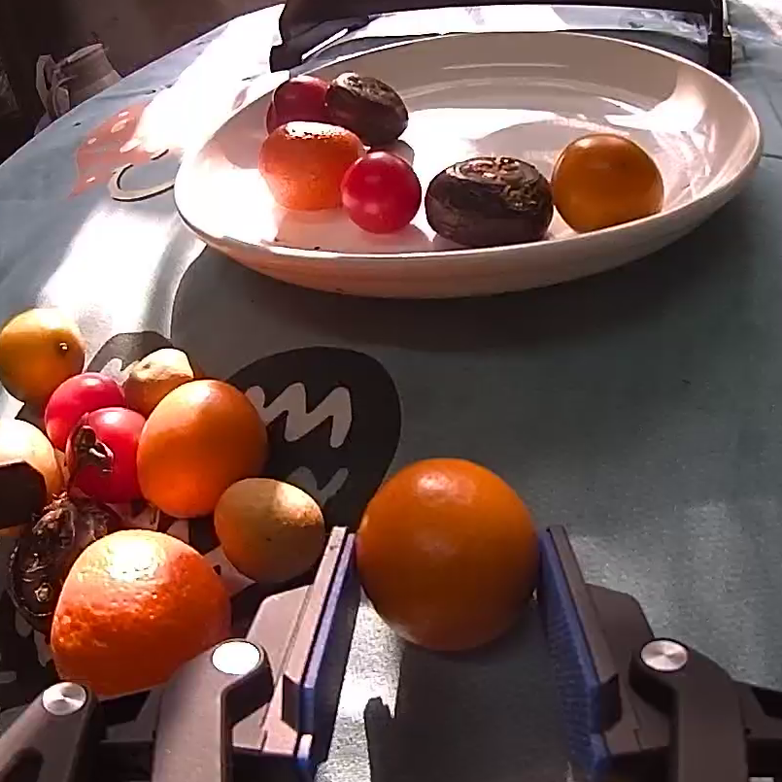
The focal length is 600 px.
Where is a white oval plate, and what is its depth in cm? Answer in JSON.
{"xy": [733, 168], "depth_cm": 18.9}
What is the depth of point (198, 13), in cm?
109.2
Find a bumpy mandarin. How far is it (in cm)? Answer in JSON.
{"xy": [138, 610], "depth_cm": 9.9}
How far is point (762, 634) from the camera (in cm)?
11.3
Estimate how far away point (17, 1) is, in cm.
100.1
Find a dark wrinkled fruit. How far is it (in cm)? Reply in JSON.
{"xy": [49, 547], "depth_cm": 13.4}
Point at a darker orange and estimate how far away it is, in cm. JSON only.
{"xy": [449, 554], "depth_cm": 10.7}
